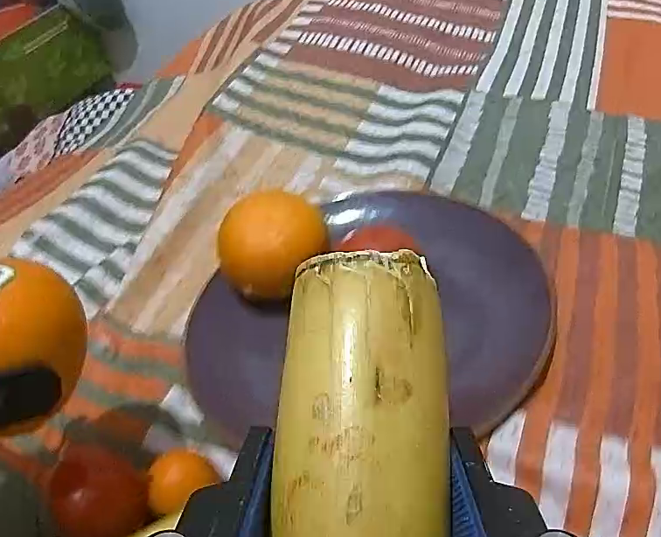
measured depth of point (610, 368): 22 cm
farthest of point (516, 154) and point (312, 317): point (516, 154)
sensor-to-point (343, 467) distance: 9 cm
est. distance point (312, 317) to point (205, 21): 155 cm
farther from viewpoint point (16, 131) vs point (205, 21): point (205, 21)
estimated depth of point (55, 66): 136 cm
